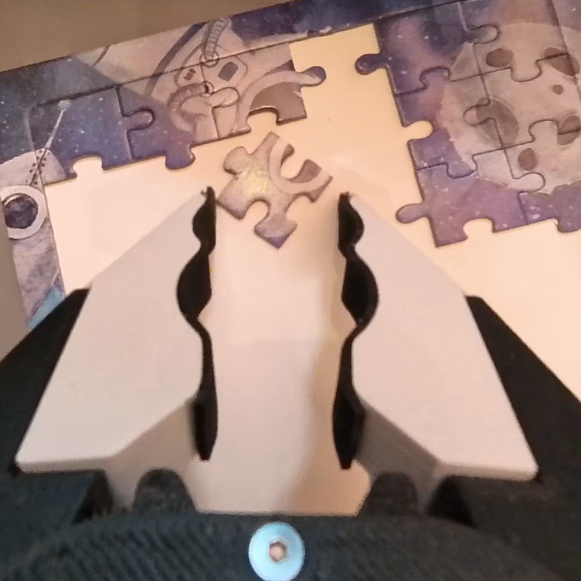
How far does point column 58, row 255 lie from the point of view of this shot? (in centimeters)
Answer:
About 15.3 centimeters
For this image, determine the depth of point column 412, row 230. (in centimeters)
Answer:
About 15.5 centimeters
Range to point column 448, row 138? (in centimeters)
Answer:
About 15.4 centimeters
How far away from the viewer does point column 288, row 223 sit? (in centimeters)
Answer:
About 15.4 centimeters
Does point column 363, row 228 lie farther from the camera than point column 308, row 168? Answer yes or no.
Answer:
No
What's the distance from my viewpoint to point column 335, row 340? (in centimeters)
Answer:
About 15.6 centimeters
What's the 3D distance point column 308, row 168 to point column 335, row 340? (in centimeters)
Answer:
About 5.9 centimeters
